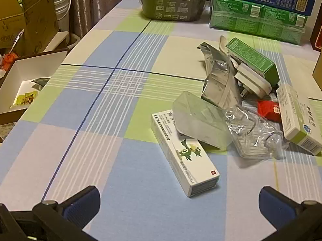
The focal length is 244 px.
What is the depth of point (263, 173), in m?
0.313
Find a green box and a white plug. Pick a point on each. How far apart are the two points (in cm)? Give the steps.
Green box: pixel (254, 61), depth ~ 41.7 cm
White plug: pixel (254, 82), depth ~ 38.6 cm
Difference across the image ~ 4.8 cm
Depth difference = 41.7 - 38.6 = 3.1 cm
Total distance = sqrt(difference across the image**2 + depth difference**2) = sqrt(4.8**2 + 3.1**2) = 5.7 cm
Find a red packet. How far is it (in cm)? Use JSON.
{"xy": [268, 110], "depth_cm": 37.8}
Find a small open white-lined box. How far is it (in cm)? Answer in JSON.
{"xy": [18, 91], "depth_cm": 78.1}
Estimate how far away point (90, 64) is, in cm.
46.7
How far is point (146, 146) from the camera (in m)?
0.331
